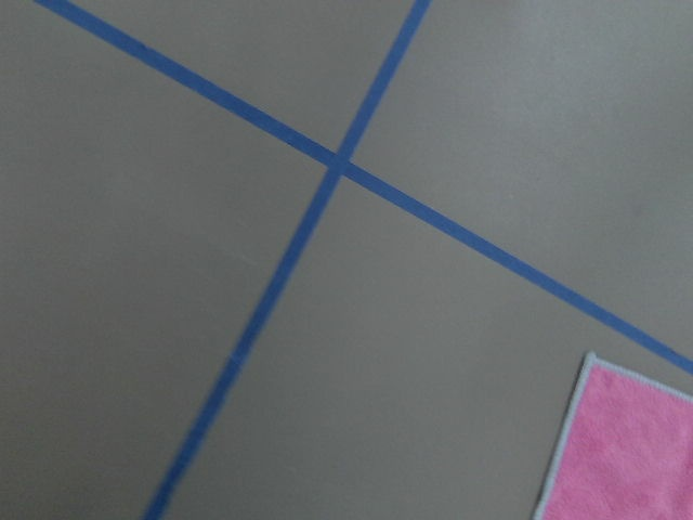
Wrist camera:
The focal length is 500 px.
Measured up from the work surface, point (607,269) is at 0.00 metres.
